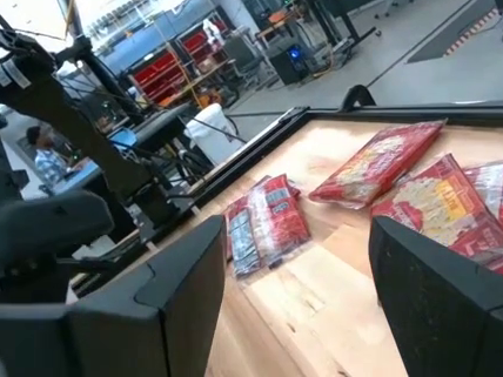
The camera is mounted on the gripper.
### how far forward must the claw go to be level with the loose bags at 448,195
0.208 metres

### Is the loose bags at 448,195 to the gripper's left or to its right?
right

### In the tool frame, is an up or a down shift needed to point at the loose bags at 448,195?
down

